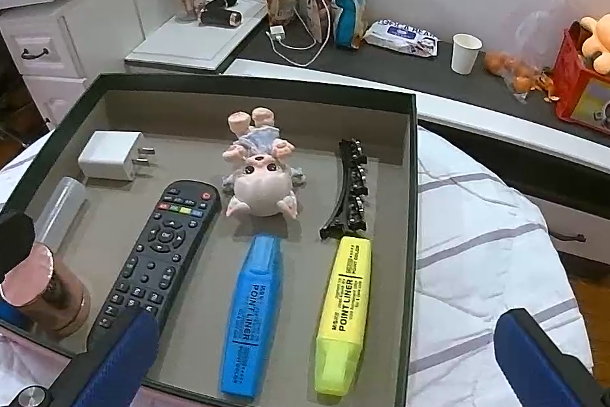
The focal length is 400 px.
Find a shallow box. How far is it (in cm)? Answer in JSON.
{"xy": [407, 247], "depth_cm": 21.7}
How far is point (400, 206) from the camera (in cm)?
27.8
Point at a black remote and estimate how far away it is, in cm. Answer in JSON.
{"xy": [162, 251], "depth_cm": 24.8}
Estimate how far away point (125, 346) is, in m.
0.09
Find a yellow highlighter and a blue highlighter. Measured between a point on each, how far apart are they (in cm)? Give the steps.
Yellow highlighter: at (346, 313), depth: about 22.6 cm
Blue highlighter: at (253, 316), depth: about 22.5 cm
Difference in the image plane: about 5.4 cm
Depth difference = 22.6 - 22.5 = 0.1 cm
Total distance = sqrt(difference in the image plane^2 + depth difference^2) = sqrt(5.4^2 + 0.1^2) = 5.4 cm
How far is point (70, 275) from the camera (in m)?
0.22
